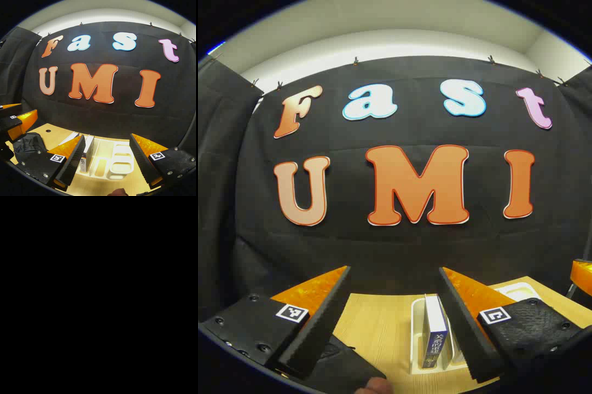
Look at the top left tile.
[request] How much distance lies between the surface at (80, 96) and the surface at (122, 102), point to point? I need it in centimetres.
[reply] 32.7 cm
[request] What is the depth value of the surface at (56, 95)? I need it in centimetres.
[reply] 74.4 cm
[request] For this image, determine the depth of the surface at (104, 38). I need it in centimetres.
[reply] 52.5 cm
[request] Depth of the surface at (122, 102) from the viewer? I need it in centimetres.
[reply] 59.0 cm
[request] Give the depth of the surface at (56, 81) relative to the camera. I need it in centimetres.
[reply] 70.8 cm
